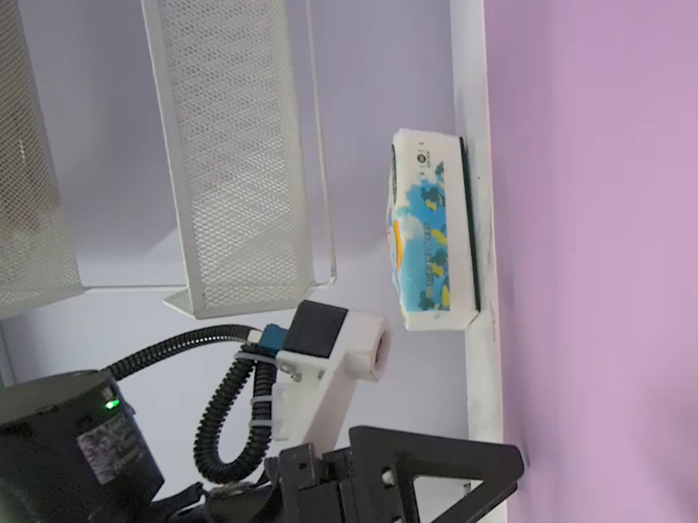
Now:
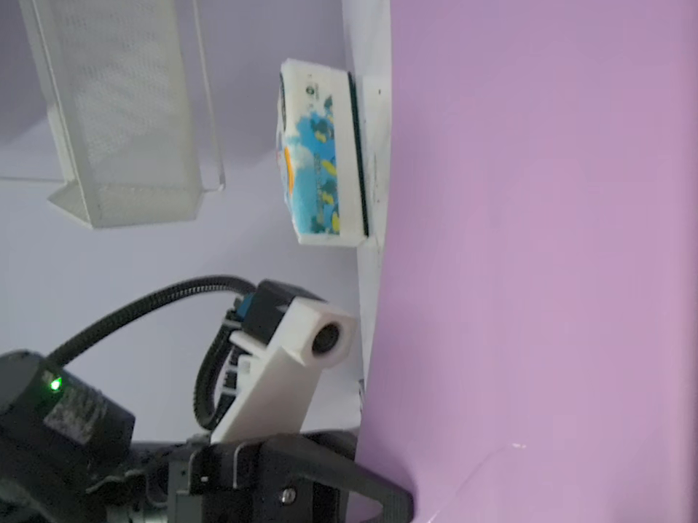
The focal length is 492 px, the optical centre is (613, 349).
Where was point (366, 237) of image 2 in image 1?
[477, 312]
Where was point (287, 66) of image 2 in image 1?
[399, 136]
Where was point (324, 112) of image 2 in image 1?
[435, 179]
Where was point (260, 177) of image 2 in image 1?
[371, 266]
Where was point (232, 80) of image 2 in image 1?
[347, 173]
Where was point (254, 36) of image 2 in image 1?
[369, 128]
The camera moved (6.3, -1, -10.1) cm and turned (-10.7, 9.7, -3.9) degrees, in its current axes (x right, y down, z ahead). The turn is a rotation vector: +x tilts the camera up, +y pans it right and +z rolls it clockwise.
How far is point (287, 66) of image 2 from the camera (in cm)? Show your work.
Same point in image 1: (399, 136)
Lens distortion: small, but non-square pixels can throw off triangulation
Depth: about 41.8 cm
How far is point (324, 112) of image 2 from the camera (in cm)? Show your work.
Same point in image 1: (435, 179)
Lens distortion: small, but non-square pixels can throw off triangulation
Depth: about 43.4 cm
